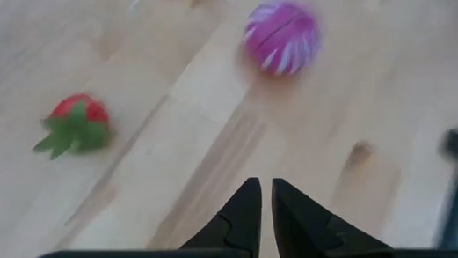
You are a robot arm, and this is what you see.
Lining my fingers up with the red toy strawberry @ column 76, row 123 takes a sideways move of 0.102m left.
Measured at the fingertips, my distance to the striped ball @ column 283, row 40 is 0.121m.
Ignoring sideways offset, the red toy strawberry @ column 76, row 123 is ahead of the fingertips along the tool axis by 0.053m.
